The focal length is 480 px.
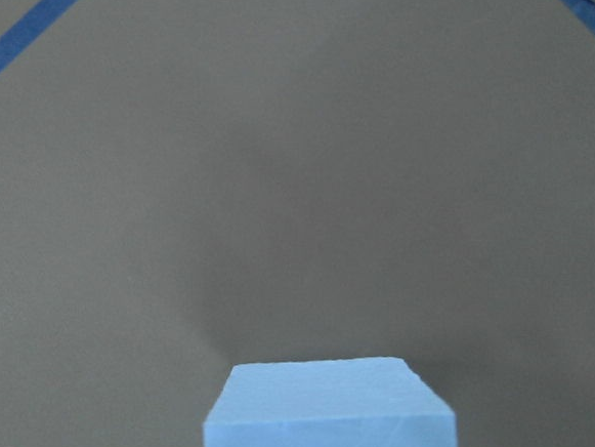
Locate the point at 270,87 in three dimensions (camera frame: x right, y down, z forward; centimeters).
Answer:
(-1.0, -5.2, 18.3)

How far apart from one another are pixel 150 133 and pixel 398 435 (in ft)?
0.450

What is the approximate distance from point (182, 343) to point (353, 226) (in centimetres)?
7.9

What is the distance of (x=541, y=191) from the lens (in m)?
0.181

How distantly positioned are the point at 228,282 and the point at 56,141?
0.281 feet

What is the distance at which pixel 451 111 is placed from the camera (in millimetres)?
183

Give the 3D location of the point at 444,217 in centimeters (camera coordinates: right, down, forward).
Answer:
(5.6, -0.2, 18.0)

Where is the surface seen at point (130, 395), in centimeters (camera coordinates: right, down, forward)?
(-6.3, 6.5, 17.7)

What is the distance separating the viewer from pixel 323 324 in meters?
0.178

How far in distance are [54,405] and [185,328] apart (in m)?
0.058

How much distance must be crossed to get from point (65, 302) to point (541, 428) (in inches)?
7.28

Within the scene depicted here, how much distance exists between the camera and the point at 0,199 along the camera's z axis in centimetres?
18.1

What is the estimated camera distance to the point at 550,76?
183 millimetres

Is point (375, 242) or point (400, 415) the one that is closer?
point (400, 415)

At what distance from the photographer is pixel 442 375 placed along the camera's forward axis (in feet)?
0.581

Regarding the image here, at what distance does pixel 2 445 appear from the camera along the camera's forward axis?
0.577ft

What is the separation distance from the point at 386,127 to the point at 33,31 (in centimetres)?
14.2

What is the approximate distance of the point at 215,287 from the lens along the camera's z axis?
0.179 m

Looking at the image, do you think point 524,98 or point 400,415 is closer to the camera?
point 400,415

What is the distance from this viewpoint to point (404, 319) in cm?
17.9
